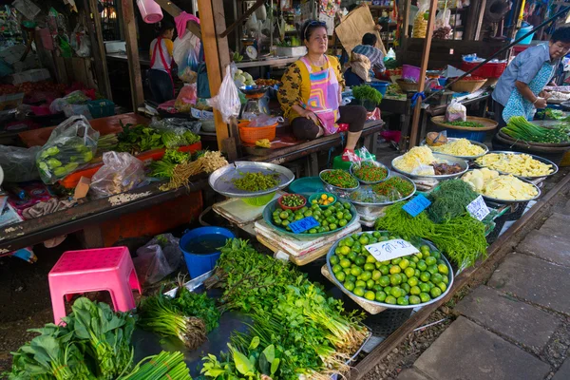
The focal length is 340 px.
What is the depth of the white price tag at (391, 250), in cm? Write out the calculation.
Endpoints: (364, 246), (419, 251)
True span ≈ 38.3 cm
Apparent span = √((419 − 364)² + (251 − 246)²) = 55 px
Depth = focal length × true span / apparent span = 340 × 38.3 / 55 = 236.8 cm
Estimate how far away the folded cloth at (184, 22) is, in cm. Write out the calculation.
Endpoints: (177, 34), (199, 18)
True span ≈ 26.8 cm
Apparent span = √((199 − 177)² + (34 − 18)²) = 27 px
Depth = focal length × true span / apparent span = 340 × 26.8 / 27 = 337.5 cm
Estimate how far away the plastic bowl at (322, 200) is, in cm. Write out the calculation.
Endpoints: (309, 200), (336, 199)
True span ≈ 24.0 cm
Apparent span = √((336 − 309)² + (200 − 199)²) = 27 px
Depth = focal length × true span / apparent span = 340 × 24.0 / 27 = 302.2 cm
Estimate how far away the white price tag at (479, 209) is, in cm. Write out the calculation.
Endpoints: (471, 201), (485, 218)
True span ≈ 18.8 cm
Apparent span = √((485 − 471)² + (218 − 201)²) = 22 px
Depth = focal length × true span / apparent span = 340 × 18.8 / 22 = 290.5 cm
